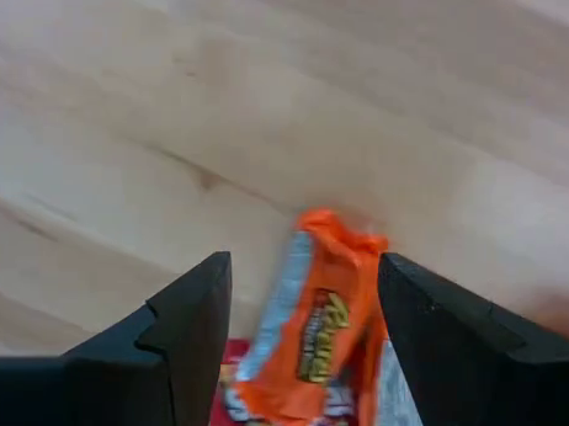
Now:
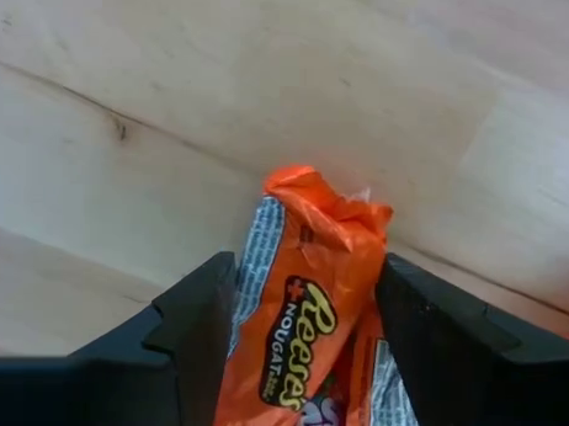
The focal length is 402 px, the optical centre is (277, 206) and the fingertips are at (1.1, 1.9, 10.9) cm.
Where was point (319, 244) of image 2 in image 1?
[337, 265]
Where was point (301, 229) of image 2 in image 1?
[324, 254]
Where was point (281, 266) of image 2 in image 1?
[310, 281]
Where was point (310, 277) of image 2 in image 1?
[331, 288]
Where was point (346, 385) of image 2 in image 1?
[360, 374]
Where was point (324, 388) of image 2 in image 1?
[344, 375]
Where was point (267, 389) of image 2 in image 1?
[302, 370]
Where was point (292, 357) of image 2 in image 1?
[319, 346]
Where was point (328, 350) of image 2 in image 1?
[346, 340]
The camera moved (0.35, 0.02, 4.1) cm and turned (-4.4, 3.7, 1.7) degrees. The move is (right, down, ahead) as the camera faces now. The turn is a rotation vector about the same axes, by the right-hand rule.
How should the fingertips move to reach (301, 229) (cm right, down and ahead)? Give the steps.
Match in image 1: (324, 254)
Lens distortion: small
Corrected for the turn = (324, 254) rotated by (4.4, -3.7, -1.7) degrees = (299, 222)
Shift in y = 222 - 229 = -7 px, too small to triangulate
Depth by eye ~ 9.5 cm
Right of the camera = (x - centre x) * depth / focal length = (301 - 277) * 9.5 / 402 = 0.6 cm
Down from the camera = (y - centre y) * depth / focal length = (229 - 206) * 9.5 / 402 = 0.5 cm
From the fingertips = (right, down, depth) - fingertips = (0.6, 0.5, 9.5) - (1.1, 1.9, 10.9) = (-0.5, -1.4, -1.4) cm
Between the fingers? maybe
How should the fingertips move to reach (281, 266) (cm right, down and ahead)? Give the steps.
Match in image 1: (310, 281)
Lens distortion: small
Corrected for the turn = (310, 281) rotated by (4.4, -3.7, -1.7) degrees = (285, 249)
Shift in y = 249 - 266 = -17 px
Pixels from centre = 249 - 206 = 43 px
Depth = (focal length * move down - pixels from centre * move ahead) / shift = (402 * 0.02 - 43 * 4.1) / (-17) = (8.04 - 176.3) / (-17) = -168.26 / (-17) = 9.9 cm
Right of the camera = (x - centre x) * depth / focal length = (281 - 277) * 9.9 / 402 = 0.1 cm
Down from the camera = (y - centre y) * depth / focal length = (266 - 206) * 9.9 / 402 = 1.5 cm
From the fingertips = (right, down, depth) - fingertips = (0.1, 1.5, 9.9) - (1.1, 1.9, 10.9) = (-1.0, -0.4, -1.0) cm
Between the fingers? yes
